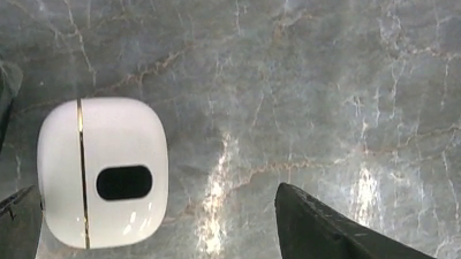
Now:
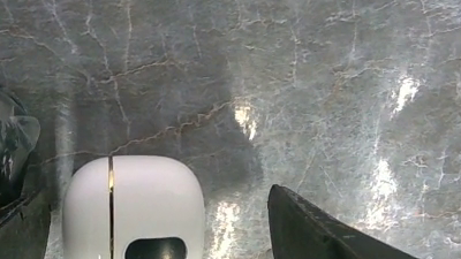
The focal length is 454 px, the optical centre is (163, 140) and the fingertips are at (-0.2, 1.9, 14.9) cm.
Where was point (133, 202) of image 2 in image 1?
[101, 137]
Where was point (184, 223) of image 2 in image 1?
[148, 153]
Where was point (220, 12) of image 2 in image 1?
out of view
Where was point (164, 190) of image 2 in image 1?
[128, 126]
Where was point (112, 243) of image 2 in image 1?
[84, 182]
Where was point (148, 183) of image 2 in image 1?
[113, 120]
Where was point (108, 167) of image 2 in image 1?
[77, 107]
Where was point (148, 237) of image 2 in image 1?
[116, 166]
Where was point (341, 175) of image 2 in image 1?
[289, 116]
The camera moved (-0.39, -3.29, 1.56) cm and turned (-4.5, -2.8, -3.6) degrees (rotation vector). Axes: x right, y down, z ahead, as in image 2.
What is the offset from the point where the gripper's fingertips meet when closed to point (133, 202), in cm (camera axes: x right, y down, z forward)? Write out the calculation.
In image 1: (101, 137)
Lens distortion: small
Without the rotation = (101, 137) rotated by (4.5, 2.8, 3.6) degrees = (125, 98)
Shift in y = 98 − 202 = -104 px
Pixels from centre = 98 − 140 = -42 px
Depth = (focal length × move down − pixels from centre × move ahead) ÷ shift = (454 × (-3.29) − (-42) × 1.56) ÷ (-104) = (-1493.66 − (-65.52)) ÷ (-104) = -1428.14 ÷ (-104) = 13.7 cm
Right of the camera = (x − centre x) × depth ÷ focal length = (133 − 163) × 13.7 ÷ 454 = -0.9 cm
Down from the camera = (y − centre y) × depth ÷ focal length = (202 − 140) × 13.7 ÷ 454 = 1.9 cm
Offset = (right, down, depth) − fingertips = (-0.9, 1.9, 13.7) − (-0.2, 1.9, 14.9) = (-0.7, 0.0, -1.2) cm
Between the fingers? yes
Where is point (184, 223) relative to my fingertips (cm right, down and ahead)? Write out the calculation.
In image 1: (148, 153)
Lens distortion: small
Without the rotation = (148, 153) rotated by (4.5, 2.8, 3.6) degrees = (171, 117)
Shift in y = 117 − 223 = -106 px
Pixels from centre = 117 − 140 = -23 px
Depth = (focal length × move down − pixels from centre × move ahead) ÷ shift = (454 × (-3.29) − (-23) × 1.56) ÷ (-106) = (-1493.66 − (-35.88)) ÷ (-106) = -1457.78 ÷ (-106) = 13.8 cm
Right of the camera = (x − centre x) × depth ÷ focal length = (184 − 163) × 13.8 ÷ 454 = 0.6 cm
Down from the camera = (y − centre y) × depth ÷ focal length = (223 − 140) × 13.8 ÷ 454 = 2.5 cm
Offset = (right, down, depth) − fingertips = (0.6, 2.5, 13.8) − (-0.2, 1.9, 14.9) = (0.8, 0.6, -1.1) cm
Between the fingers? yes
